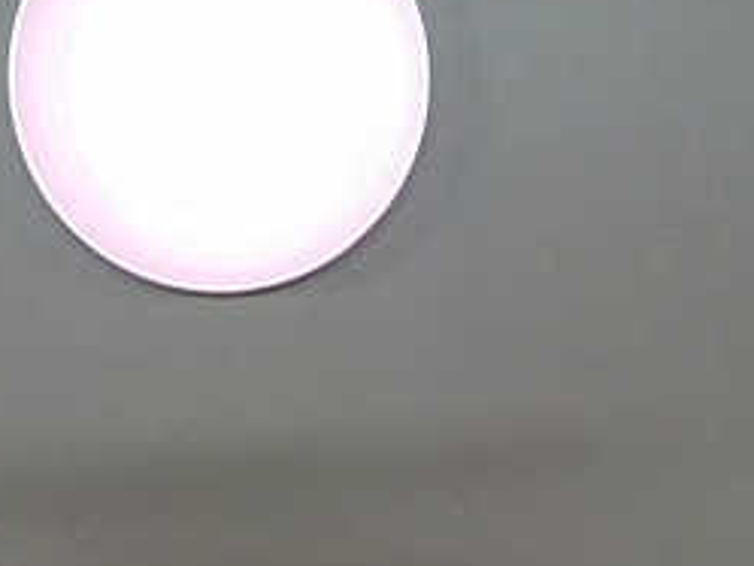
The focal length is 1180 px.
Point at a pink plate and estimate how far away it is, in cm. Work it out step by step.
Location: (222, 37)
Endpoints: (10, 78), (425, 78)
Apparent span = 425 - 10 = 415 px
Real span ≈ 19.5 cm
Depth = focal length · real span / apparent span = 1180 · 19.5 / 415 = 55.4 cm
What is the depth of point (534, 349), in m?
0.592
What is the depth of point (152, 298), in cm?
58.7
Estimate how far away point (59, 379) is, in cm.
59.3
